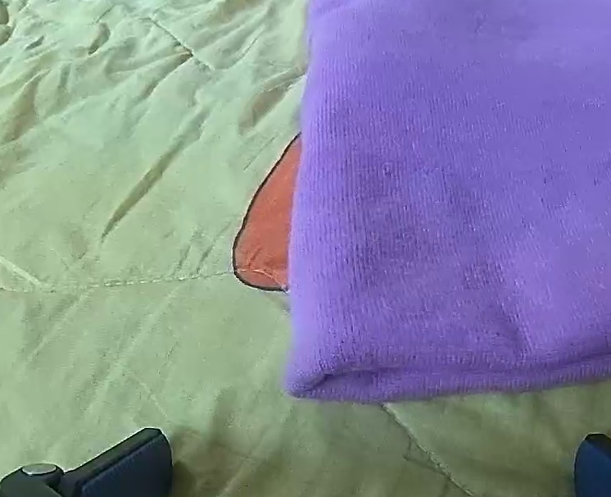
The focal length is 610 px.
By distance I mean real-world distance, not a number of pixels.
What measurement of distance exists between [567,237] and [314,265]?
0.247ft

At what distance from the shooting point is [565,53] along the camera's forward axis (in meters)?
0.23

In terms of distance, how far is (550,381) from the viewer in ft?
0.48

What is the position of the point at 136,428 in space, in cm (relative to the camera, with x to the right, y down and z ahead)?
(-4.5, 4.6, 15.2)

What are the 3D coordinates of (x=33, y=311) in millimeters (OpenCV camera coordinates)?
(-89, 19, 183)

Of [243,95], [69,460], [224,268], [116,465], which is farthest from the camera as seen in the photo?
[243,95]

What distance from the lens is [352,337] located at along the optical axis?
14.5 cm

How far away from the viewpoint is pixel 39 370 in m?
0.17

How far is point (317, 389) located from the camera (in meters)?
0.15

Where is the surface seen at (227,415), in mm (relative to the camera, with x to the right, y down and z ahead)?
(-21, 43, 153)

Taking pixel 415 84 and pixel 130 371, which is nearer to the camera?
pixel 130 371

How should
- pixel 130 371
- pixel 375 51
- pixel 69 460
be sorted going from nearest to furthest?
pixel 69 460 → pixel 130 371 → pixel 375 51

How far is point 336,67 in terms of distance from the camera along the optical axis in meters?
0.21

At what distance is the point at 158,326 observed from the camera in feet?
0.58

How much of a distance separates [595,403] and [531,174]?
0.08m

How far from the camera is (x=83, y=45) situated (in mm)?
319

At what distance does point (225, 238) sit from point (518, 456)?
113 millimetres

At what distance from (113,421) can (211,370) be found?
0.101 feet

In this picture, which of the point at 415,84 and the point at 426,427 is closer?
the point at 426,427

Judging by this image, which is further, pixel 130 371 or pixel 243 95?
pixel 243 95

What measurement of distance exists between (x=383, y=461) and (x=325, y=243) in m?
0.06

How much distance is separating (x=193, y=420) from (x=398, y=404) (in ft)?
0.17

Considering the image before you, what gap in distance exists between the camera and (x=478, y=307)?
0.15 meters
